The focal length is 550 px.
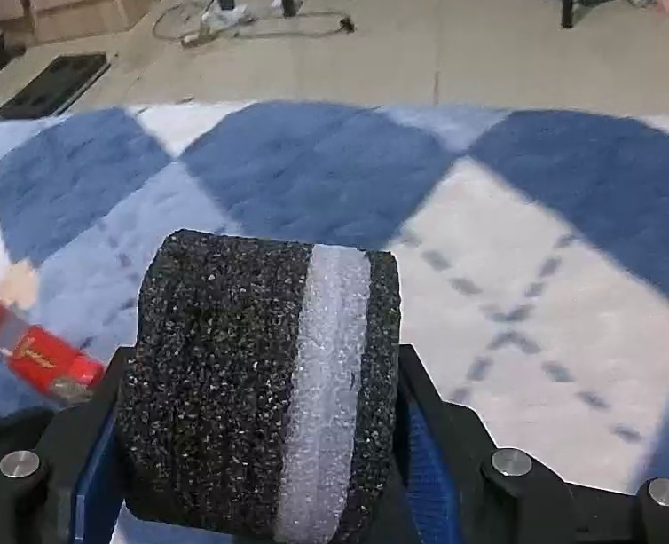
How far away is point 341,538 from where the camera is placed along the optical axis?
10.1 centimetres

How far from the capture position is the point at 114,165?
1.005 ft

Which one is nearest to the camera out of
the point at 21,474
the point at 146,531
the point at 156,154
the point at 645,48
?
the point at 21,474

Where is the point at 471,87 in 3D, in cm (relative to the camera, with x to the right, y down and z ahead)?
(33.7, -43.0, 125.6)

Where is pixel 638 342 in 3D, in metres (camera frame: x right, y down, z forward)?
(0.097, 0.024, 0.157)

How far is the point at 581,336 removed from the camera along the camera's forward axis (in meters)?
0.164

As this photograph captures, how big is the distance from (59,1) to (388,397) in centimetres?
203.9

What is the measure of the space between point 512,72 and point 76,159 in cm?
122.5

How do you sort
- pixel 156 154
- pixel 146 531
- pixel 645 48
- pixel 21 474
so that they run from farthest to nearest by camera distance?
pixel 645 48
pixel 156 154
pixel 146 531
pixel 21 474

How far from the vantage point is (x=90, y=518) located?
0.238ft

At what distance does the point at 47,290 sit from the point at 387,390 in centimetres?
21.6

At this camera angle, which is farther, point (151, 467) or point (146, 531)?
point (146, 531)

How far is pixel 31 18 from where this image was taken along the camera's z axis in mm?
1665

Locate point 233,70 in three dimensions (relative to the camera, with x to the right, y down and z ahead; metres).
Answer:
(-0.265, -0.542, 1.417)

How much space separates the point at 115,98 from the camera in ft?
4.543

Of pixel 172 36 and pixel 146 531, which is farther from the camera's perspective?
pixel 172 36

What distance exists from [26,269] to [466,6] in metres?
1.639

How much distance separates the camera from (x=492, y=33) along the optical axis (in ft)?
4.716

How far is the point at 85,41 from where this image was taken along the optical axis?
1698mm

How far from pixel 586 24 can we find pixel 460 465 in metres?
1.726

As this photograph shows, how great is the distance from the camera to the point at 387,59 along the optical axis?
54.12 inches

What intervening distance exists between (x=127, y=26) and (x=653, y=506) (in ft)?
6.573

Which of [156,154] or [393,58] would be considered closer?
[156,154]
